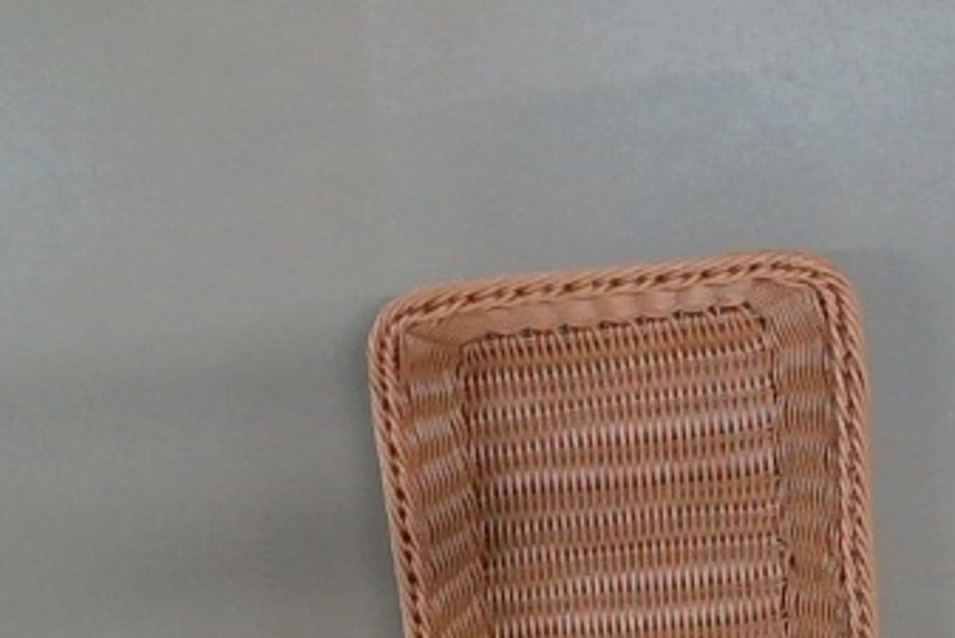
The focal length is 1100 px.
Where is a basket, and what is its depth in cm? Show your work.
Position in the image: (627, 455)
Endpoints: (404, 599), (867, 560)
Span in the image = √((867 - 404)² + (599 - 560)²) = 465 px
Actual span ≈ 24.0 cm
Distance from the camera = focal length × actual span / span in the image = 1100 × 24.0 / 465 = 56.8 cm
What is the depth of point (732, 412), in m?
0.601
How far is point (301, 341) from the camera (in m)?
0.607
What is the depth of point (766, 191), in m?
0.581
